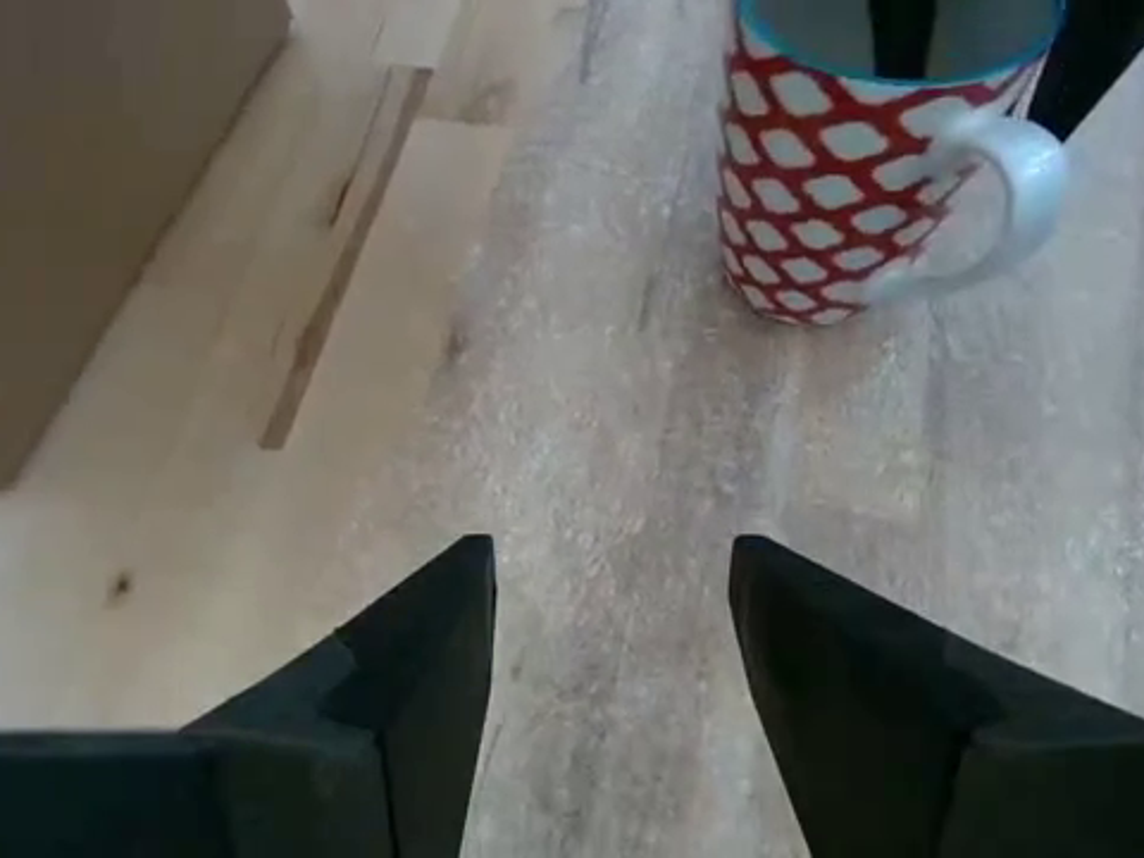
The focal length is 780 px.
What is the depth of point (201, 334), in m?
0.292
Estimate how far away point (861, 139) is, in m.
0.187
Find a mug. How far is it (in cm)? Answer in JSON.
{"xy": [878, 84], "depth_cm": 17.4}
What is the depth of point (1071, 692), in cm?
6.3
